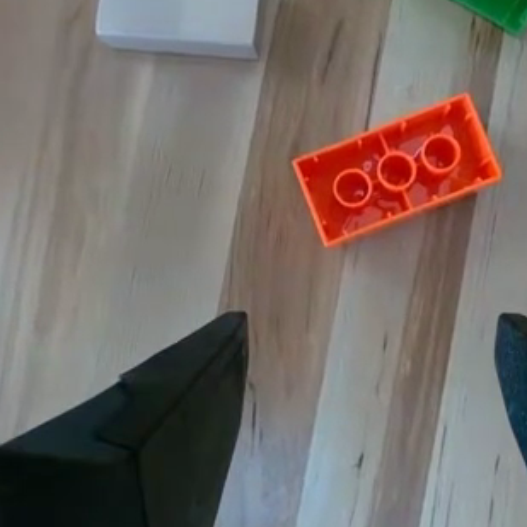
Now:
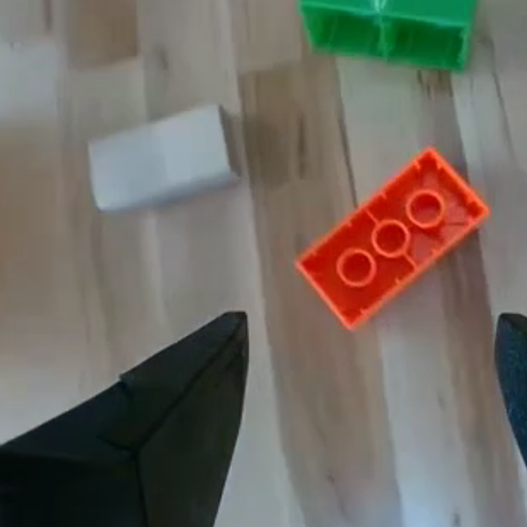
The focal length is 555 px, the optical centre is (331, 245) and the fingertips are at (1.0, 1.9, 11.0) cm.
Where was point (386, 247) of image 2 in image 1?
[388, 178]
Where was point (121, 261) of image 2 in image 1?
[102, 100]
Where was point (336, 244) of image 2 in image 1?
[339, 157]
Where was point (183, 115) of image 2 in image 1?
out of view
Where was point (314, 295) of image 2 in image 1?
[299, 199]
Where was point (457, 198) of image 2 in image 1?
[472, 155]
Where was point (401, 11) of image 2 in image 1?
out of view
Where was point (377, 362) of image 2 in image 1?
[336, 287]
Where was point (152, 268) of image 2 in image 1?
[134, 118]
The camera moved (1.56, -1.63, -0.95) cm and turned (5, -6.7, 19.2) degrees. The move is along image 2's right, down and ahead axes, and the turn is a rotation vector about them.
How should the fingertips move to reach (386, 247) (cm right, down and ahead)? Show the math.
Same point in image 1: (388, 178)
Lens distortion: small
Without the rotation = (388, 178) rotated by (-5, 6.7, -19.2) degrees = (435, 199)
Disparity in x = 435 - 386 = 49 px
Pixels from centre = 435 - 331 = 104 px
Depth = (focal length · move right - pixels from centre · move ahead) / disparity = (555 · 1.56 - 104 · (-0.95)) / 49 = (865.8 - (-98.8)) / 49 = 964.6 / 49 = 19.7 cm
Right of the camera = (x - centre x) · depth / focal length = (386 - 331) · 19.7 / 555 = 2.0 cm
Down from the camera = (y - centre y) · depth / focal length = (247 - 245) · 19.7 / 555 = 0.1 cm
Offset = (right, down, depth) - fingertips = (2.0, 0.1, 19.7) - (1.0, 1.9, 11.0) = (1.0, -1.8, 8.7) cm
Between the fingers? no
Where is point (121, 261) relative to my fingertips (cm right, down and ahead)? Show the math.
Same point in image 1: (102, 100)
Lens distortion: small
Without the rotation = (102, 100) rotated by (-5, 6.7, -19.2) degrees = (151, 223)
Disparity in y = 223 - 261 = -38 px
Pixels from centre = 223 - 245 = -22 px
Depth = (focal length · move down - pixels from centre · move ahead) / disparity = (555 · (-1.63) - (-22) · (-0.95)) / (-38) = (-904.65 - 20.9) / (-38) = -925.55 / (-38) = 24.4 cm
Right of the camera = (x - centre x) · depth / focal length = (121 - 331) · 24.4 / 555 = -9.2 cm
Down from the camera = (y - centre y) · depth / focal length = (261 - 245) · 24.4 / 555 = 0.7 cm
Offset = (right, down, depth) - fingertips = (-9.2, 0.7, 24.4) - (1.0, 1.9, 11.0) = (-10.2, -1.2, 13.4) cm
Between the fingers? no
